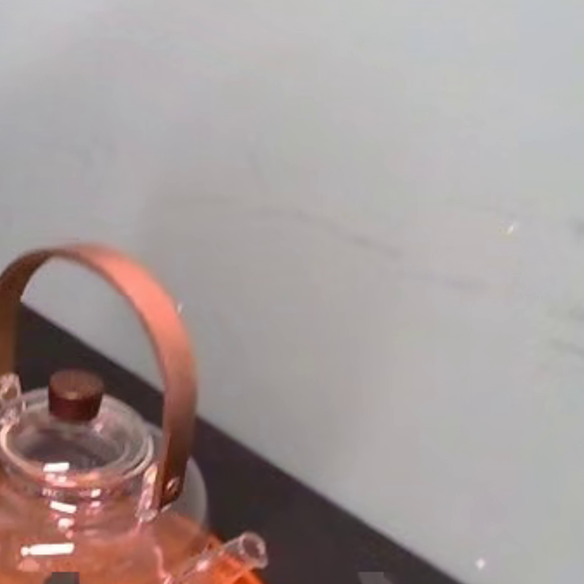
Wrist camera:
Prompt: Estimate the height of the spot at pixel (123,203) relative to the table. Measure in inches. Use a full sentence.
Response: Relative to the table, the height of the spot at pixel (123,203) is 5.6 inches.

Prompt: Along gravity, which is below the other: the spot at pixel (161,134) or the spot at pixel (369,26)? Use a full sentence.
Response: Of the spot at pixel (161,134) and the spot at pixel (369,26), the spot at pixel (161,134) is lower.

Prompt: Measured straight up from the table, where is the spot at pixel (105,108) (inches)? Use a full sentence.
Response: Relative to the table, the height of the spot at pixel (105,108) is 8.5 inches.

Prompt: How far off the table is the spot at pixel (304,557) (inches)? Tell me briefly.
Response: The spot at pixel (304,557) is 0.0 inches above the table.

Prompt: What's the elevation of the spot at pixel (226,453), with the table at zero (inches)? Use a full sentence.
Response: Measured up from the table, the spot at pixel (226,453) is at 0.0 inches.

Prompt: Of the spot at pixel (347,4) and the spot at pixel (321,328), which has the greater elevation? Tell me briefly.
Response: The one that's higher is the spot at pixel (347,4).

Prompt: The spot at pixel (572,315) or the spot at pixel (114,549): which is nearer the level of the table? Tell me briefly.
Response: The one that's lower is the spot at pixel (114,549).

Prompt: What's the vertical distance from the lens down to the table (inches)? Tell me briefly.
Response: The lens's height over the table is 10.7 inches.

